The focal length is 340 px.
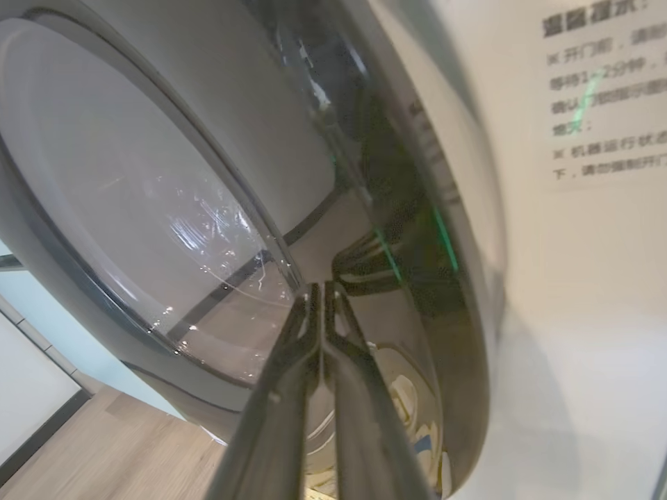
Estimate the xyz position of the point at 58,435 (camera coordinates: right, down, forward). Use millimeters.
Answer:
(-635, 429, 740)

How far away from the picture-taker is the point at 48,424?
0.788m

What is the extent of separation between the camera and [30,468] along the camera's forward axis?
68.0 centimetres

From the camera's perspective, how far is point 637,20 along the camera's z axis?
0.060 meters

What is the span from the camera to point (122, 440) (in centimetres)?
68.3

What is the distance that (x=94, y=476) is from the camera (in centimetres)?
62.1

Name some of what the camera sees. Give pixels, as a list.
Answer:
- washing machine door (408, 230)

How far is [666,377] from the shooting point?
10.4 centimetres

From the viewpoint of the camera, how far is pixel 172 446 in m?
0.639

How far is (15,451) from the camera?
2.432 ft
